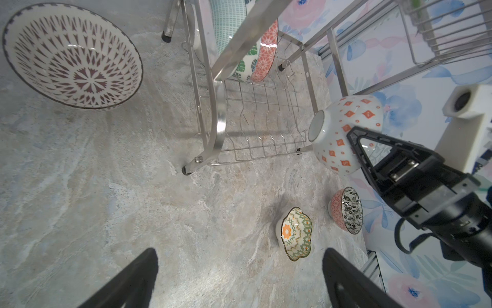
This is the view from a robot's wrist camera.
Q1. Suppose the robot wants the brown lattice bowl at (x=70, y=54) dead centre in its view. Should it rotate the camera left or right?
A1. left

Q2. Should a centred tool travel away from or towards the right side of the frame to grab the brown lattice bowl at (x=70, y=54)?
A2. away from

